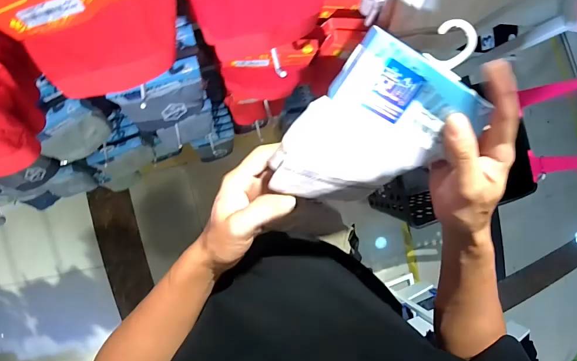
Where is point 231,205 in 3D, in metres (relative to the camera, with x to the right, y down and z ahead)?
(-0.054, 0.024, 0.334)

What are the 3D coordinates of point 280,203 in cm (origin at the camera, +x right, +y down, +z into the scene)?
(-0.7, 2.1, 31.5)

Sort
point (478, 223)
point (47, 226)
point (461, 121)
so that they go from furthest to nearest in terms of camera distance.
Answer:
1. point (47, 226)
2. point (478, 223)
3. point (461, 121)

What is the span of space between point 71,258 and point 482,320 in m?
1.769

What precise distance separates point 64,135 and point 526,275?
2462 mm

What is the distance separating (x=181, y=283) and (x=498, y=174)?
30.9cm

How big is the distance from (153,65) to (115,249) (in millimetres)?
1486

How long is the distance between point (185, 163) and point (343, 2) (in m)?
1.158

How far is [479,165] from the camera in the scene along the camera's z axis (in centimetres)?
25.4

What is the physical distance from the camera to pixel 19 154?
26.1cm

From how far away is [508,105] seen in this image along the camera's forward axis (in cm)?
23.0

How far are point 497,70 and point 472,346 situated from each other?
30.7 centimetres

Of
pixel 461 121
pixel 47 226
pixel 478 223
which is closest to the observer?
pixel 461 121

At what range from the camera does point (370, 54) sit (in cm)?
22.2

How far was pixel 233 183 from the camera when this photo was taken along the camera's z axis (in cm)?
34.2

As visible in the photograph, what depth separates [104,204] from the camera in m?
1.513

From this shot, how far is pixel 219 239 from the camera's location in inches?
12.65

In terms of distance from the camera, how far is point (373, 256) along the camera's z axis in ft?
5.345

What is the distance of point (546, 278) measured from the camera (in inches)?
75.47

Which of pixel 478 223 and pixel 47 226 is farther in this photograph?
pixel 47 226

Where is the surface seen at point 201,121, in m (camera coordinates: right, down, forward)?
(-0.197, -0.134, 0.792)
